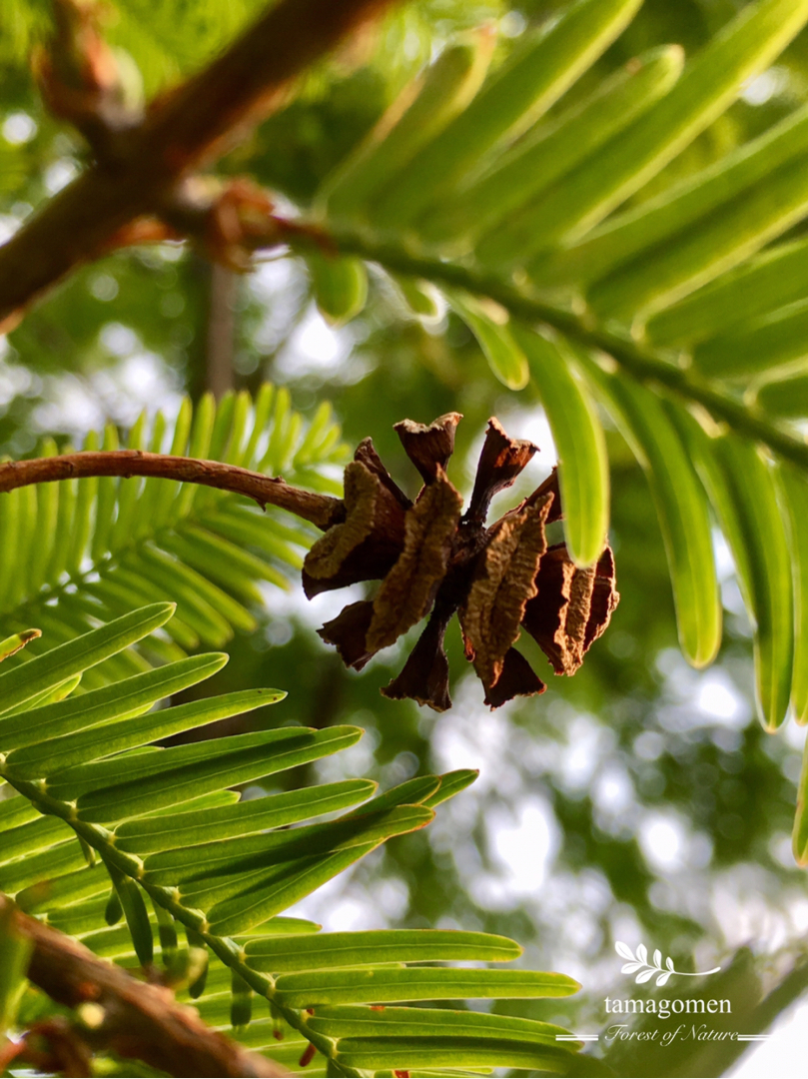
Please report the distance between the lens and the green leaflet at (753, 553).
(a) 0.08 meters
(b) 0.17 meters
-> a
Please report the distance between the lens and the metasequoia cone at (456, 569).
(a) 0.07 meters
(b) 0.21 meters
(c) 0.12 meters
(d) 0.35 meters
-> a
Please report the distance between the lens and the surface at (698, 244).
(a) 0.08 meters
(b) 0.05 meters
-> a
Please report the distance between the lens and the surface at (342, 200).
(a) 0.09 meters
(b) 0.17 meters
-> a
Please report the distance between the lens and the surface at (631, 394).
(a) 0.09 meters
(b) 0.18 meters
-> a
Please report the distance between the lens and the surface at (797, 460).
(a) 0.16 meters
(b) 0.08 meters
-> b
